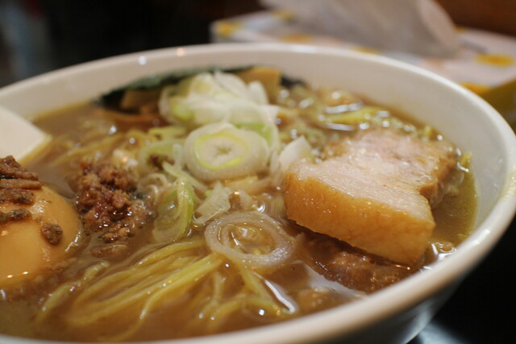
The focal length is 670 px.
[INFO] the dark green seaweed at (172,80) real-world length: 9.0 centimeters
[INFO] the sliced green onion at (225,152) real-world length: 3.0 centimeters
[INFO] closer: the pork belly slice at (372,193) or the sliced green onion at (225,152): the pork belly slice
[INFO] the pork belly slice at (372,193) - width: 4.8 centimeters
[INFO] breadth of the minced meat topping at (110,201): 2.9 centimeters
[INFO] farther target (the dark green seaweed at (172,80), the minced meat topping at (110,201)): the dark green seaweed
[INFO] the dark green seaweed at (172,80) → the pork belly slice at (372,193) length: 12.9 centimeters
